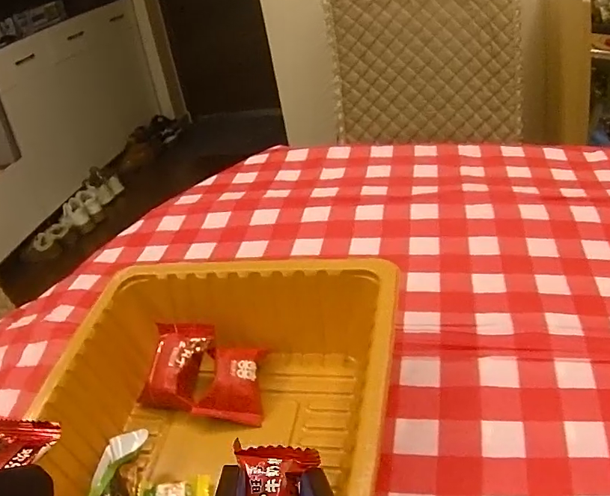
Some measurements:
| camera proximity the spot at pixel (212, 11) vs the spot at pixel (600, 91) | The spot at pixel (600, 91). |
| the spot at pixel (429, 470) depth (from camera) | 30.7 cm. |
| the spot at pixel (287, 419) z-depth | 35.5 cm. |
